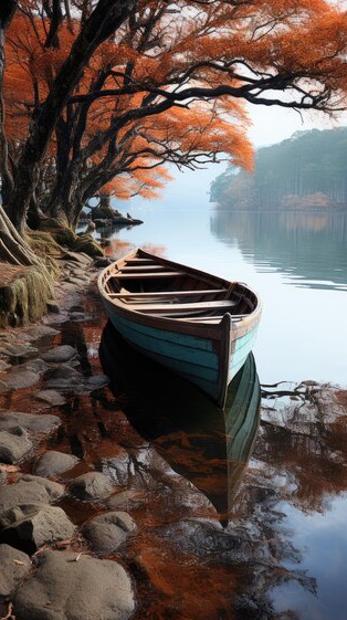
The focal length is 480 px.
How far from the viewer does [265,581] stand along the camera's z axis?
306 cm

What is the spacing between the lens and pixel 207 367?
17.4ft

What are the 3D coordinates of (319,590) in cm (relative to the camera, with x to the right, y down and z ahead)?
(93, 179, 309)

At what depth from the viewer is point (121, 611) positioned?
266 centimetres

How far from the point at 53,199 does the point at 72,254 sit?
340 centimetres

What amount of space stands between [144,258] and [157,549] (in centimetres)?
989

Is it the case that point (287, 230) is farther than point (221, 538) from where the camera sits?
Yes

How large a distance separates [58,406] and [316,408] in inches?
127

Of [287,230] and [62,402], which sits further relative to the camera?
[287,230]

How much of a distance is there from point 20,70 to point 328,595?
69.0 ft

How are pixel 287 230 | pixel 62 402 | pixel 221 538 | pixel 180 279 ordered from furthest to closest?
1. pixel 287 230
2. pixel 180 279
3. pixel 62 402
4. pixel 221 538

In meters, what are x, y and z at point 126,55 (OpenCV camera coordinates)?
(-1.44, -7.77, 14.56)

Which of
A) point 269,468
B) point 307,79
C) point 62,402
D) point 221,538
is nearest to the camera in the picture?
point 221,538

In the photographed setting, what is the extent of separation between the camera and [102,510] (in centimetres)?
358

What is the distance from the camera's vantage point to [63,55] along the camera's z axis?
14.3 meters

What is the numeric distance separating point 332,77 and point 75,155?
8.61 meters

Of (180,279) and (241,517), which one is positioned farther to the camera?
(180,279)

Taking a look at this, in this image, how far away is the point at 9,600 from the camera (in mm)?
2544

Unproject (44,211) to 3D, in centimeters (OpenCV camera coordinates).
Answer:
(-468, -357, 1736)

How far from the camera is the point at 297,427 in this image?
5.49 meters

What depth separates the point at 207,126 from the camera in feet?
78.8

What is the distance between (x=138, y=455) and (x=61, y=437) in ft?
2.54

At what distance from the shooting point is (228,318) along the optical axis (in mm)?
4861
